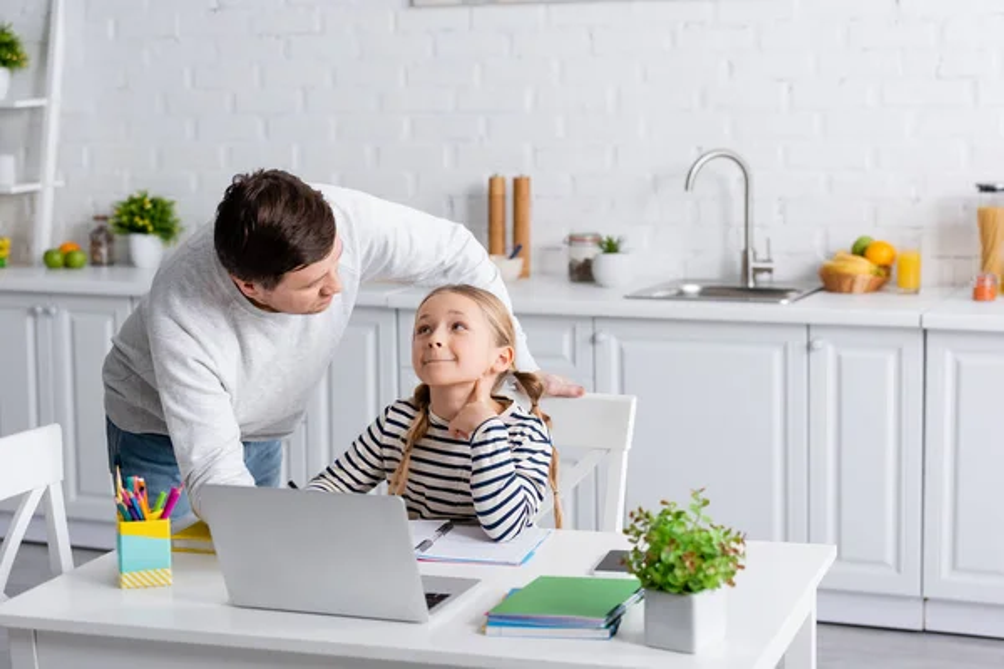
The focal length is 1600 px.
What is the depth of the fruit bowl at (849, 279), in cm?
419.5
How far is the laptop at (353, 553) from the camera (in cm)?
197.4
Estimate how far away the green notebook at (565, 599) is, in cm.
196.3
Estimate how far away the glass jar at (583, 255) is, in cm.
451.2
